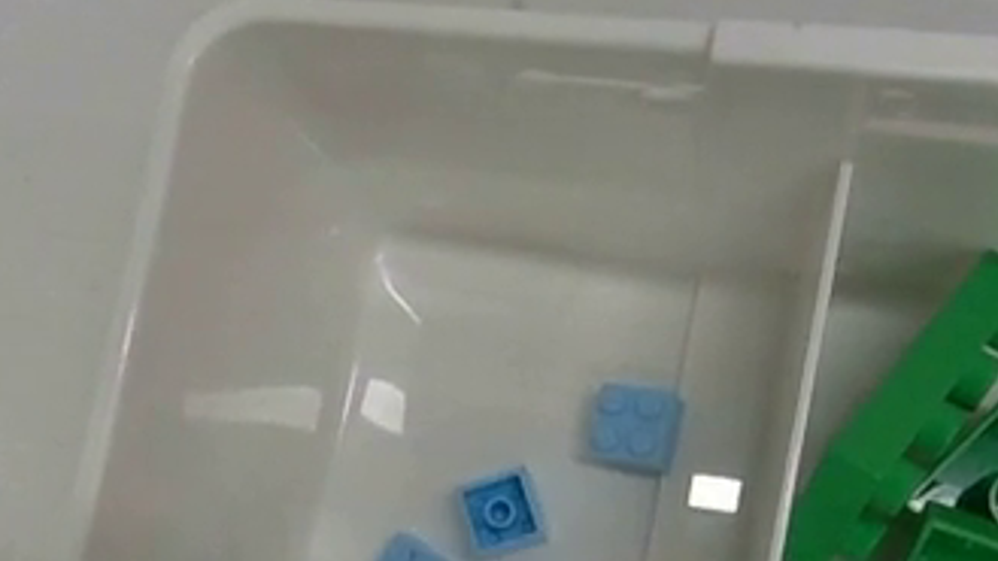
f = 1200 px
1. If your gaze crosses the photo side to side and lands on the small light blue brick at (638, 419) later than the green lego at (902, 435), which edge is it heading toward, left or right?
left
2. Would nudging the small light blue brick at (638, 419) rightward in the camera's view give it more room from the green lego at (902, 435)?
no
